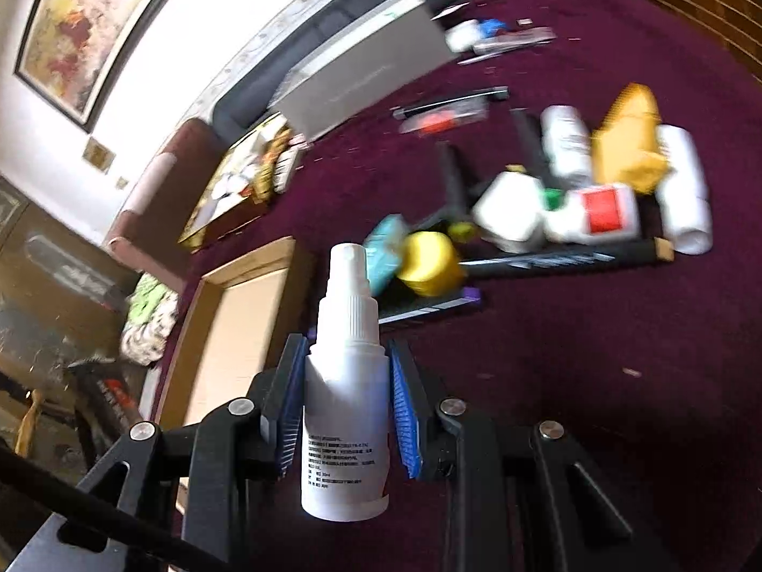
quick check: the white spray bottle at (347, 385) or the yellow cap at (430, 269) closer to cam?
That would be the white spray bottle.
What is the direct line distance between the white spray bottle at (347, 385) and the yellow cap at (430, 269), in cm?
Looks like 12.7 cm.
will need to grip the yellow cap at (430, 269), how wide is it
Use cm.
4.2 cm, roughly.
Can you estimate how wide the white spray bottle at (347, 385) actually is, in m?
The white spray bottle at (347, 385): about 0.026 m.
